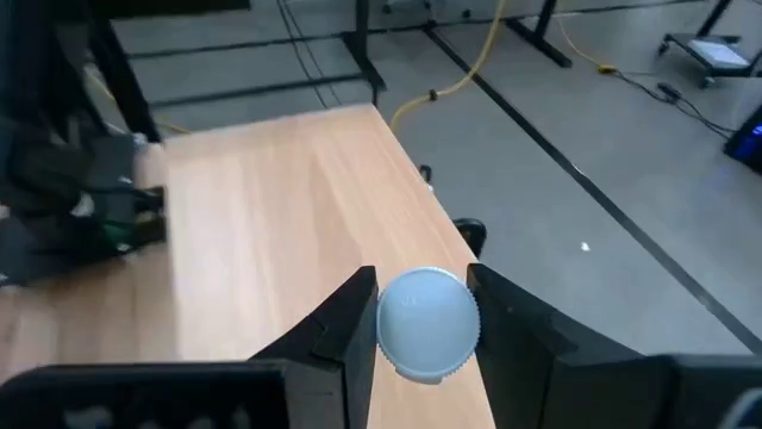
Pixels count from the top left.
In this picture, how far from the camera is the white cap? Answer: 9.0 cm.
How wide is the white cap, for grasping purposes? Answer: 2.5 cm.
